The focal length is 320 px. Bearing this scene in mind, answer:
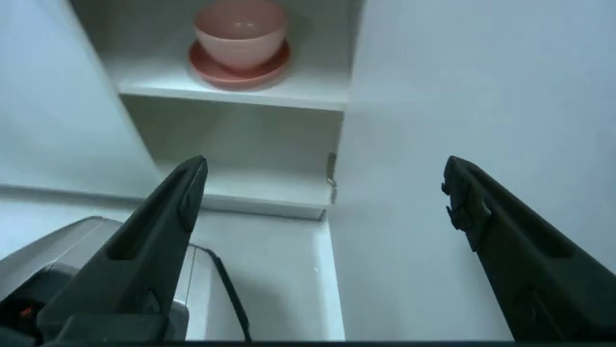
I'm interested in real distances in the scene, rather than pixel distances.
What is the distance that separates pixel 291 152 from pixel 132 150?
33.6 centimetres

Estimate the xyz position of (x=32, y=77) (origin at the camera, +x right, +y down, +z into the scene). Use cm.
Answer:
(-39.5, -14.2, 44.9)

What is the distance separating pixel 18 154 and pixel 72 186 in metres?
0.11

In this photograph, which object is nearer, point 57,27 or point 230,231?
point 57,27

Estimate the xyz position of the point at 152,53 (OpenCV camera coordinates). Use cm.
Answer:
(-25.7, -20.4, 52.0)

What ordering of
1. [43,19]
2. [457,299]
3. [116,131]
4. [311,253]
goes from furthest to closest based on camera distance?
[311,253]
[116,131]
[43,19]
[457,299]

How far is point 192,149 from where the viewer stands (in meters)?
0.76

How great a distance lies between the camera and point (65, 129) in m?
0.53

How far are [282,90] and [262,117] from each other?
1.163ft

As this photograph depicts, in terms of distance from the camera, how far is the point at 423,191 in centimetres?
24.0

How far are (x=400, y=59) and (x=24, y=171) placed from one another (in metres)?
0.77

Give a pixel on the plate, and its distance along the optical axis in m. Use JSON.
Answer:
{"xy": [238, 73], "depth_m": 0.470}

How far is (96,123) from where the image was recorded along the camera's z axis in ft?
1.70

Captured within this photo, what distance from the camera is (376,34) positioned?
1.085ft

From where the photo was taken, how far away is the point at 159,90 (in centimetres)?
47.5

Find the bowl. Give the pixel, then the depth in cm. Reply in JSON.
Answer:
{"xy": [241, 31], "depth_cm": 51.6}

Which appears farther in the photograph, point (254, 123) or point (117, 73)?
point (254, 123)

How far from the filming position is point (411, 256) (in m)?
0.27

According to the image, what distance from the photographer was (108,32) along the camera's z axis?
1.805 feet
